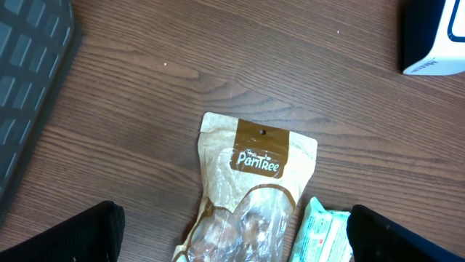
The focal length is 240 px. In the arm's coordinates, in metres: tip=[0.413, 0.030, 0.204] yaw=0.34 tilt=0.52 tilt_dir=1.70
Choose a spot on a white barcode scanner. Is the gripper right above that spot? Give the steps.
White barcode scanner: pixel (433, 55)
Spot straight below the gripper: (214, 168)
Gap right in the picture ≈ 0.262 m
Gap up in the picture ≈ 0.137 m
Picture right, in the arm's axes = (cos(yaw), sin(yaw)) = (cos(0.34), sin(0.34)) = (0.943, 0.333)
Picture up, in the arm's axes = (-sin(yaw), cos(yaw)) = (-0.333, 0.943)
Move = gap right · picture right + gap up · picture up = 0.262 · (0.943, 0.333) + 0.137 · (-0.333, 0.943) = (0.201, 0.216) m
Target = tip + move = (0.413, 0.030) + (0.201, 0.216) = (0.614, 0.246) m
Length of the move = √(0.201² + 0.216²) = 0.295 m
Lined up (within 0.02 m)? 0.295 ≥ 0.02, so no
